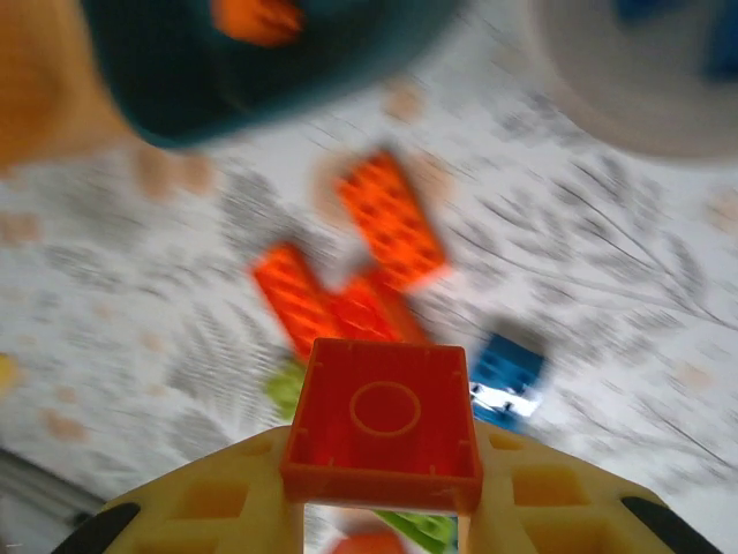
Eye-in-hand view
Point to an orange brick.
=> <383, 421>
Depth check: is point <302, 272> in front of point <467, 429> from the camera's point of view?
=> No
